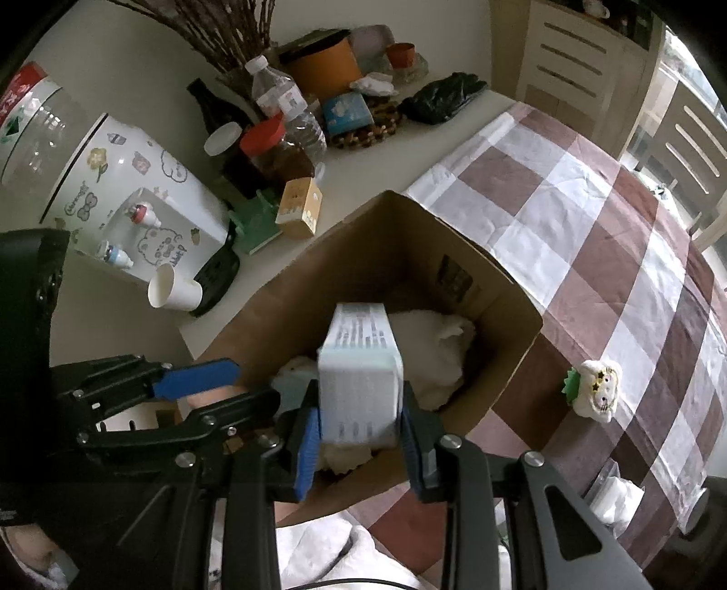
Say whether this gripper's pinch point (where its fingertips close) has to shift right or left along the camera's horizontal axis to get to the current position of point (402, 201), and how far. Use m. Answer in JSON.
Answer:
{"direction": "right", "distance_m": 0.030}

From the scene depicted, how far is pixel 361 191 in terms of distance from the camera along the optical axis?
389 millimetres

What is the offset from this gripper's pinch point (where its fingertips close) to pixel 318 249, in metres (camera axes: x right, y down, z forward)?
(-0.029, -0.082, 0.063)

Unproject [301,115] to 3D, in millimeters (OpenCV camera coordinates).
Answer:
(-88, -309, 347)

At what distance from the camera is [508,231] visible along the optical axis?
1.026ft

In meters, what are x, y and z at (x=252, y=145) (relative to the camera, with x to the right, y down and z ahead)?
(-0.147, -0.237, 0.318)

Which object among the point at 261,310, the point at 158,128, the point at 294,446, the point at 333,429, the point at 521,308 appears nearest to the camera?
the point at 294,446

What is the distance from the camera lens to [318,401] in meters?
0.103

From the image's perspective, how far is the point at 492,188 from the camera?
33.2 cm

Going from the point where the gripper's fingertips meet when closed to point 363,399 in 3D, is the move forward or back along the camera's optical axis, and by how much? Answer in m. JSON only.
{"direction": "back", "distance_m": 0.030}

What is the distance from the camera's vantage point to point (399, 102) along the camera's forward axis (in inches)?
16.37

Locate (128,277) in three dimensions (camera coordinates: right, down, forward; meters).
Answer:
(-0.353, -0.057, 0.320)

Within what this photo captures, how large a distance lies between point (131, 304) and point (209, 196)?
35.5 centimetres

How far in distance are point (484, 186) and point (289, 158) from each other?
284 millimetres

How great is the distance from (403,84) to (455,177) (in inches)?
11.68

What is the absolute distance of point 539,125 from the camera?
33.7 centimetres

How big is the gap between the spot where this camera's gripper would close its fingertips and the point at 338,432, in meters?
0.031

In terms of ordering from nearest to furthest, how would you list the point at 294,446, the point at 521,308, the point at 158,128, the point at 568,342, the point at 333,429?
the point at 294,446, the point at 333,429, the point at 521,308, the point at 568,342, the point at 158,128

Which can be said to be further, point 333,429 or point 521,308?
point 521,308

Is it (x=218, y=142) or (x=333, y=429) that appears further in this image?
(x=218, y=142)

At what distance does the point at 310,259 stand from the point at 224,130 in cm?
36.3

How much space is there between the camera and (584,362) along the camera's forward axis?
0.233m

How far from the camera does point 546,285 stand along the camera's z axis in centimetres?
28.4

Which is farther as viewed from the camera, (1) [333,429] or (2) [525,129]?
(2) [525,129]

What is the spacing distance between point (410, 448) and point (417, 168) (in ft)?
1.315

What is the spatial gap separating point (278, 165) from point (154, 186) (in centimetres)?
18.3

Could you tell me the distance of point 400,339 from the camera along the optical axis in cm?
24.5
